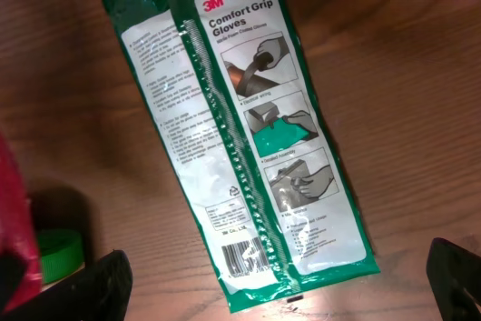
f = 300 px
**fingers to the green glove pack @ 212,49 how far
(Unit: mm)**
About 182 mm

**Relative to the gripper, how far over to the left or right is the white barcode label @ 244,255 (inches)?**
0.9 in left

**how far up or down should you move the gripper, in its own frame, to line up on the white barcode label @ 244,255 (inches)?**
4.2 in down

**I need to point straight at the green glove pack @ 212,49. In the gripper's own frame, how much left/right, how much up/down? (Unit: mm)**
46 mm left, then 56 mm up

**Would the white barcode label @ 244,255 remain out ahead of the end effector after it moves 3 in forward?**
Yes

